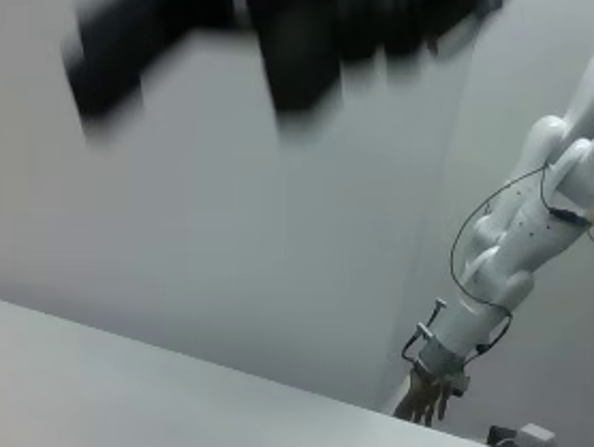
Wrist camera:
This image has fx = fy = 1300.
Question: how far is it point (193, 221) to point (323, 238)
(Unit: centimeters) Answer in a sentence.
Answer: As the crow flies, point (193, 221) to point (323, 238) is 8.3 centimeters.

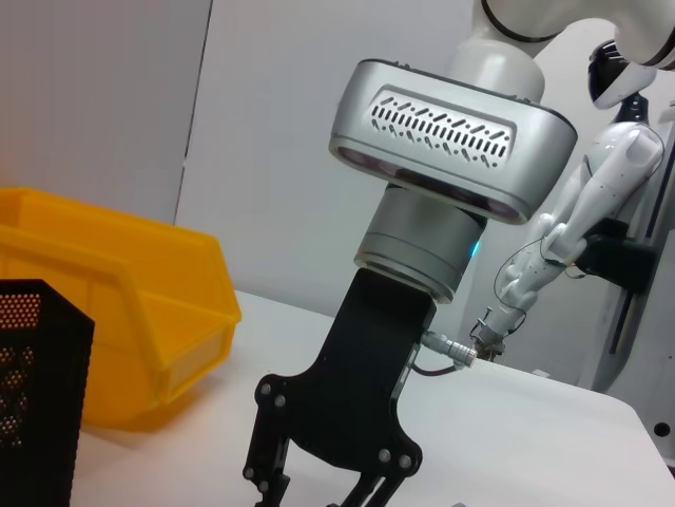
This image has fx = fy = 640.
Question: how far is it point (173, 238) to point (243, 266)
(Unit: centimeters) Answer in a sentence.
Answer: As the crow flies, point (173, 238) to point (243, 266) is 31.9 centimeters.

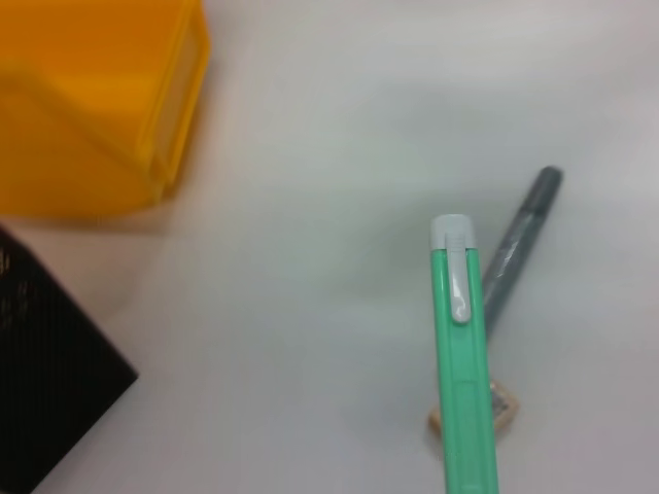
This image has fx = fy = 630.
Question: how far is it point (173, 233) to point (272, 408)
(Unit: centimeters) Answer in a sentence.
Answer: As the crow flies, point (173, 233) to point (272, 408) is 11.8 centimeters.

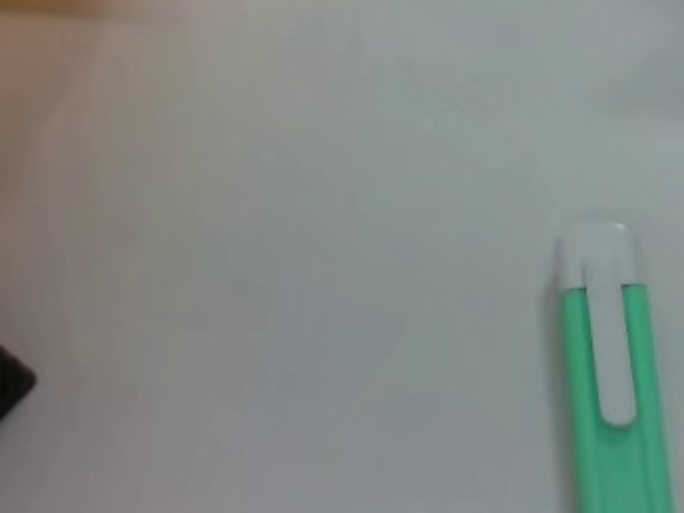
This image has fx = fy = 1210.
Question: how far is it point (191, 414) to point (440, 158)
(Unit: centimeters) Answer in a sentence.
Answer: As the crow flies, point (191, 414) to point (440, 158) is 6.9 centimeters.

